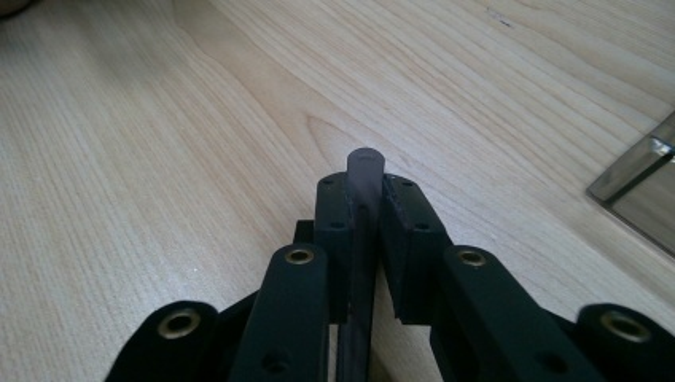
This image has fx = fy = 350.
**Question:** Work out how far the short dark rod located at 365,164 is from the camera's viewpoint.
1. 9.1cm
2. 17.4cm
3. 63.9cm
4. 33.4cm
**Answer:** 1

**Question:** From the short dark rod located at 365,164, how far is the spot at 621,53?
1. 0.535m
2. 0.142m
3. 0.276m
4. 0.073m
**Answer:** 2

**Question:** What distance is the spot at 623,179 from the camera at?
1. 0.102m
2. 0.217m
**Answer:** 1

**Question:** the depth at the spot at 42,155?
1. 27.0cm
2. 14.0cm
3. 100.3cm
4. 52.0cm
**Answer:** 2

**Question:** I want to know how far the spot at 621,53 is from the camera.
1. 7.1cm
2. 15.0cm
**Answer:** 2

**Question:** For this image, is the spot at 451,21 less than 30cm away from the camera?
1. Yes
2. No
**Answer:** 1

